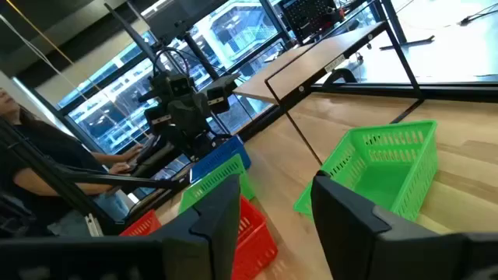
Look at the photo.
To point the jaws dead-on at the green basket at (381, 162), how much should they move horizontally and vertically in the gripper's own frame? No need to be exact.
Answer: right 16 cm; down 9 cm
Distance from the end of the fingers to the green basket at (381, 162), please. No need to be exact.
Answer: about 29 cm
